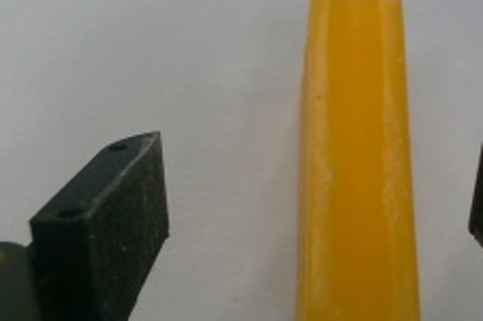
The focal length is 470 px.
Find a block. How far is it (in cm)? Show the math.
Position in the image: (357, 176)
Opposite edges: (300, 171), (411, 171)
Size in pixels = 411 - 300 = 111 px
True size ≈ 3.1 cm
Depth = focal length · true size / size in pixels = 470 · 3.1 / 111 = 13.1 cm
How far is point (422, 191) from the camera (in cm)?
19.7
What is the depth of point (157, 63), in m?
0.213
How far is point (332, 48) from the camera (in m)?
0.142
